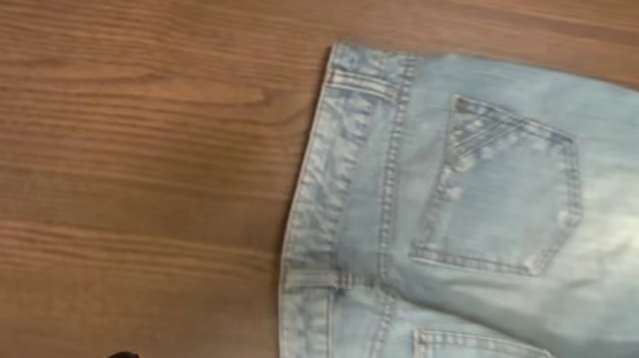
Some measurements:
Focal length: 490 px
### At what distance from the camera does the point at column 327, row 345 appear?
15.2 inches.

### At what distance from the camera does the point at column 302, row 2 appear?
15.0 inches.

### At what distance from the camera does the point at column 438, row 274 appear?
15.1 inches.

### At what distance from the camera does the point at column 143, row 32 appear?
15.2 inches.

